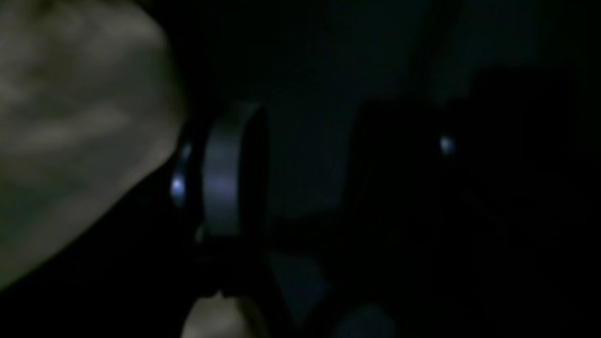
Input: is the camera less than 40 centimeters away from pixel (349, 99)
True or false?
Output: True
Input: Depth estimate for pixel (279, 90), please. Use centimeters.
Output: 22
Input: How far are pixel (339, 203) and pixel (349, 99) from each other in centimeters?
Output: 5
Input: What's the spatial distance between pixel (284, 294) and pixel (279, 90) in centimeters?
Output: 9
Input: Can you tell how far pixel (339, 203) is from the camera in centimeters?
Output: 20
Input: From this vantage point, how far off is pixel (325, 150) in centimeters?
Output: 21
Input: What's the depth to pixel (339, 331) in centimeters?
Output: 20
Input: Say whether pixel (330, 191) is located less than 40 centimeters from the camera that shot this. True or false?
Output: True
